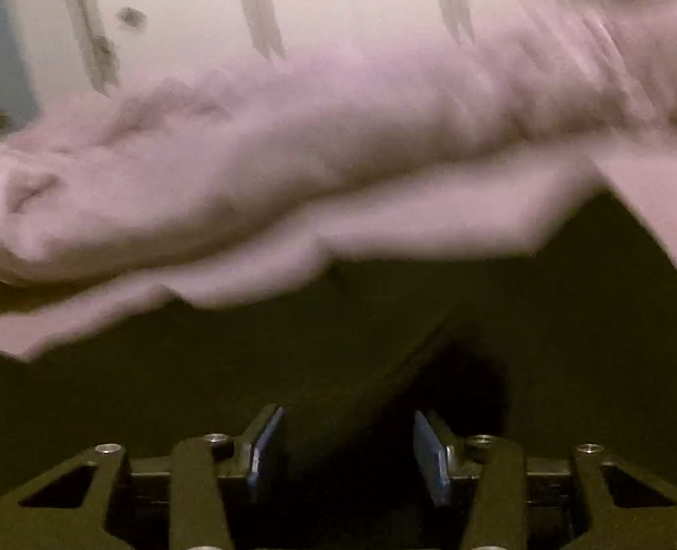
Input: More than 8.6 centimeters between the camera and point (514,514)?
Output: no
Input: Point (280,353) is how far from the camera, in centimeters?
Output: 28.5
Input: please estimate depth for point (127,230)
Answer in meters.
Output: 0.462
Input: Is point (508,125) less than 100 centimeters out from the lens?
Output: yes
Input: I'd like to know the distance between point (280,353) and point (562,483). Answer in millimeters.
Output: 221
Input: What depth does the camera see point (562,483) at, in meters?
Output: 0.079
